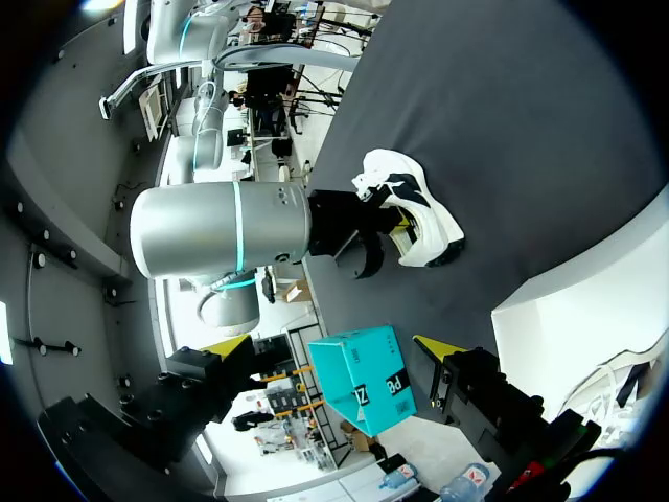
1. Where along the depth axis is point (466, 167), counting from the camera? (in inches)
11.5
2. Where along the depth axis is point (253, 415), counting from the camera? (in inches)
77.0
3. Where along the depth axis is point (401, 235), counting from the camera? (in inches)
15.4
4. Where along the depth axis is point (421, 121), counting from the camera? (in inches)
13.7
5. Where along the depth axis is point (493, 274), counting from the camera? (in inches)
11.1
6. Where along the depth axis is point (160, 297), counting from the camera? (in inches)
94.2
